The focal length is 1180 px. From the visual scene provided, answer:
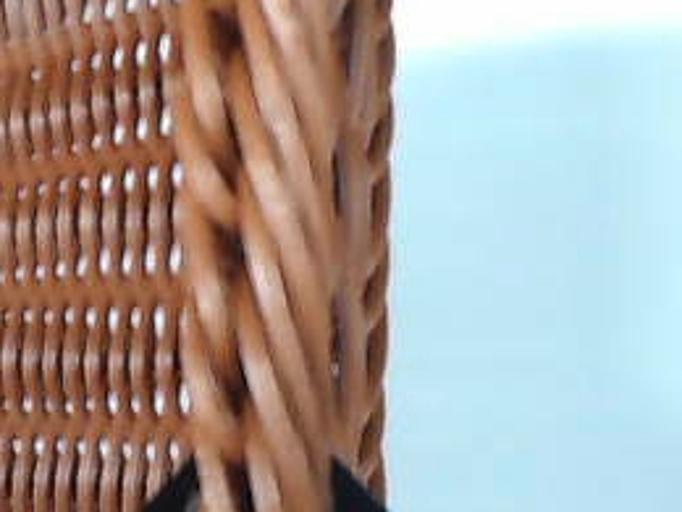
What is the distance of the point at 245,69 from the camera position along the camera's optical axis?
0.372ft

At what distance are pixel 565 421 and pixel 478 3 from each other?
0.172m

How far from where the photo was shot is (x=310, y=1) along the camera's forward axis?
113mm

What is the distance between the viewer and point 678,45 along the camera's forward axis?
0.410 meters

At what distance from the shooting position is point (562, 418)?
14.01 inches

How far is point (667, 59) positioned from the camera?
408mm

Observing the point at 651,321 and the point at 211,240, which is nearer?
the point at 211,240

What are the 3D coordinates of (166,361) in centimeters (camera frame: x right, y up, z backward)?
(-2.9, -1.7, -19.4)

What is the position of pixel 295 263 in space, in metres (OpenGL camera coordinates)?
(-0.004, -0.001, -0.109)

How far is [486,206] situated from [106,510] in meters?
0.234

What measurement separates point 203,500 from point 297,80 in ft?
0.132

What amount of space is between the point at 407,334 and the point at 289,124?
28.1 cm

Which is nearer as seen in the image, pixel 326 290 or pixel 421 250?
pixel 326 290

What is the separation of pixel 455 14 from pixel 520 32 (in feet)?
0.094

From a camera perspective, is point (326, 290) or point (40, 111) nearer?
point (326, 290)

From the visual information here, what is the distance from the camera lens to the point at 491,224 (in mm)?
399

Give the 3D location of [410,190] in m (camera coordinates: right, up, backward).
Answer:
(0.024, 0.023, -0.417)

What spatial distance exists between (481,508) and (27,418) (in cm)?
17.8

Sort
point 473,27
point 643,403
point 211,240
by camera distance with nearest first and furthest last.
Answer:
point 211,240 → point 643,403 → point 473,27

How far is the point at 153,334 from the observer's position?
0.646ft

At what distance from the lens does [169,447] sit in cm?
19.0

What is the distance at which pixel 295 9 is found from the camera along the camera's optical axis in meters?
0.112

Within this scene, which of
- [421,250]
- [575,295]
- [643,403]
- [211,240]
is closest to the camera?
[211,240]
